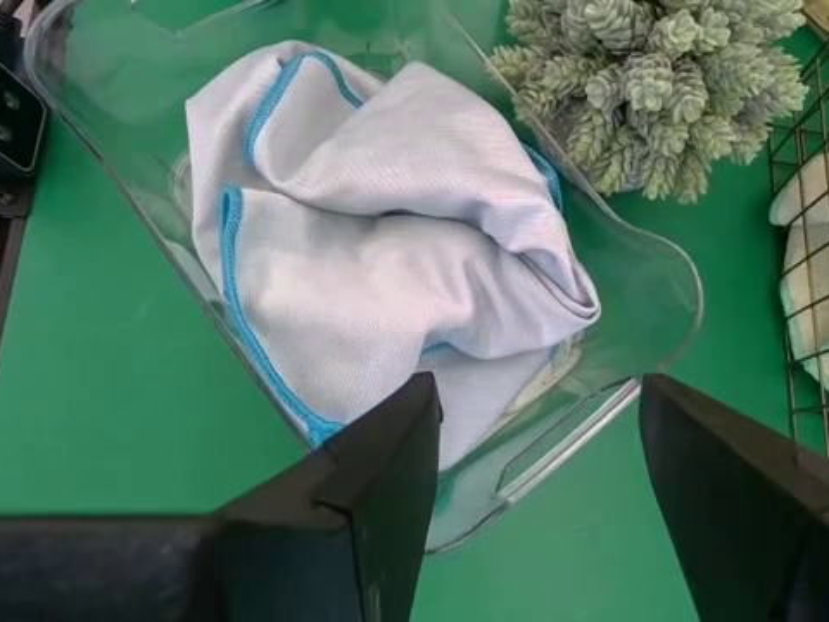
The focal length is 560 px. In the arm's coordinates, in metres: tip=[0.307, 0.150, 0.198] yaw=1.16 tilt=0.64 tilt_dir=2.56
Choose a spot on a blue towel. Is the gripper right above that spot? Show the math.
Blue towel: at (389, 227)
Going straight down, the gripper lands at: (465, 445)
Error right in the picture ≈ -0.041 m
Error up in the picture ≈ 0.099 m
Picture right, in the arm's axes = (cos(yaw), sin(yaw)) = (cos(1.16), sin(1.16)) = (0.399, 0.917)
Picture up, in the arm's axes = (-sin(yaw), cos(yaw)) = (-0.917, 0.399)
Move = error right × picture right + error up × picture up = -0.041 × (0.399, 0.917) + 0.099 × (-0.917, 0.399) = (-0.107, 0.002) m
Goal = tip + move = (0.307, 0.150) + (-0.107, 0.002) = (0.200, 0.152) m
Length of the move = √((-0.107)² + 0.002²) = 0.107 m
Lined up (within 0.02 m)? 0.107 ≥ 0.02, so no
